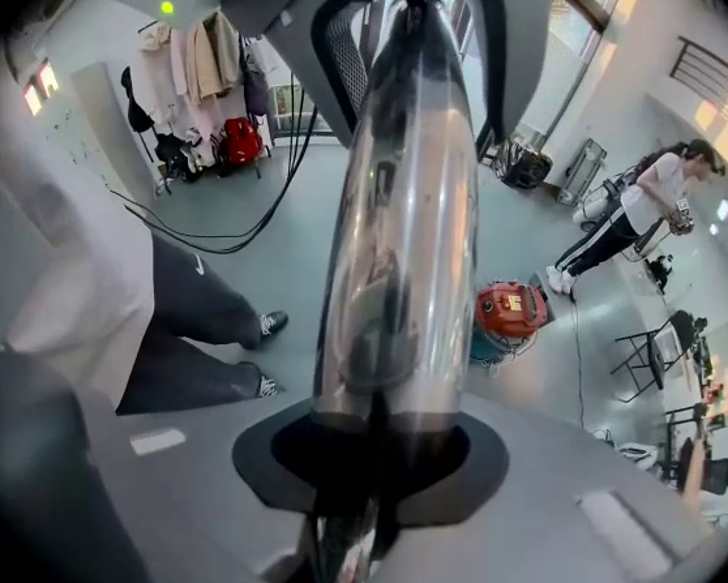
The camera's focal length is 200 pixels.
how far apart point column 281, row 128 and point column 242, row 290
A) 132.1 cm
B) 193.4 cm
B
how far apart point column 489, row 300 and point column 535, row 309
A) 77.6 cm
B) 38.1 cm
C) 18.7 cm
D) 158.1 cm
C
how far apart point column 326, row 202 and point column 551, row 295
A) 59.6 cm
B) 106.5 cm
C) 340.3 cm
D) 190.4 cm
D
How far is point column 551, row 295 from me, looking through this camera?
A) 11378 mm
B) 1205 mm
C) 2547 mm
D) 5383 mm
B
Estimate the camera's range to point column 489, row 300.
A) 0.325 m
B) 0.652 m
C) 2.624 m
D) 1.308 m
B
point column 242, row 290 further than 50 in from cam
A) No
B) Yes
A
